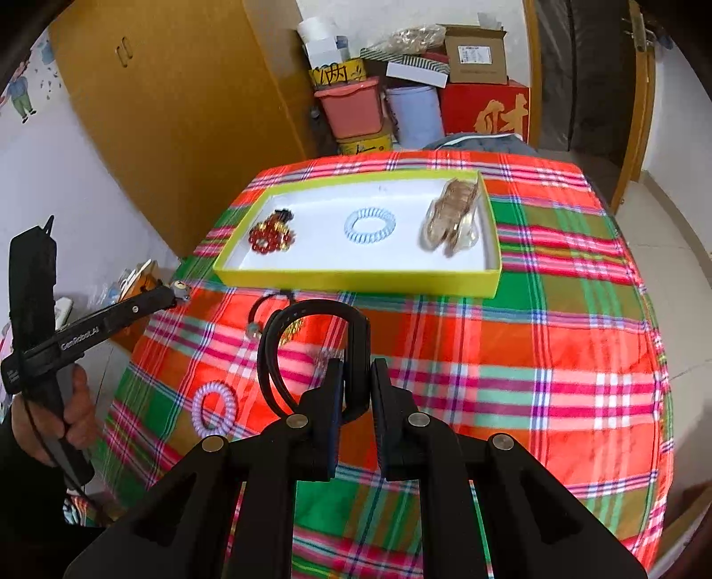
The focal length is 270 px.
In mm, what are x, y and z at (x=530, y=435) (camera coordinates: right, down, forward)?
(118, 91, 138)

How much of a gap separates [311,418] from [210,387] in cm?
18.1

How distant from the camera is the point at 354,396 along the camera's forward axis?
0.369 ft

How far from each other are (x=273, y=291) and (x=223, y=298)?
68 millimetres

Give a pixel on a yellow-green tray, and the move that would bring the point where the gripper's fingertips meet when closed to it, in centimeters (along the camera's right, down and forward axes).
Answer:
(356, 281), offset (0.1, -5.1, 9.6)

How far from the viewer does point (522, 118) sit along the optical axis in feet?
2.590

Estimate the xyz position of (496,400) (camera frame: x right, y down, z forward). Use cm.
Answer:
(9.7, 6.9, 16.0)

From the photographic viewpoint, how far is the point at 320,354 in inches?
8.48

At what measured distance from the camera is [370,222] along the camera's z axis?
0.957ft

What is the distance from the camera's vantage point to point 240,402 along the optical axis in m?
0.205

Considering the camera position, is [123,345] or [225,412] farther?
[123,345]

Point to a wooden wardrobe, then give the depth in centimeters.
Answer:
[178, 112], 54.9 centimeters

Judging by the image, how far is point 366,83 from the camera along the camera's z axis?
0.711 meters

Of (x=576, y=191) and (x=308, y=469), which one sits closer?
(x=308, y=469)

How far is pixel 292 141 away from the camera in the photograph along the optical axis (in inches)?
26.95

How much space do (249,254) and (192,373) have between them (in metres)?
0.155

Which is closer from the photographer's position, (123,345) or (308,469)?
(308,469)

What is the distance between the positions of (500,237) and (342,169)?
0.258 metres

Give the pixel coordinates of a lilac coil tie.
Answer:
(214,408)

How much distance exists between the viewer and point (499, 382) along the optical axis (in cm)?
16.6

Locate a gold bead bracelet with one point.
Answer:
[294,332]

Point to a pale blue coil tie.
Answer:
[370,225]
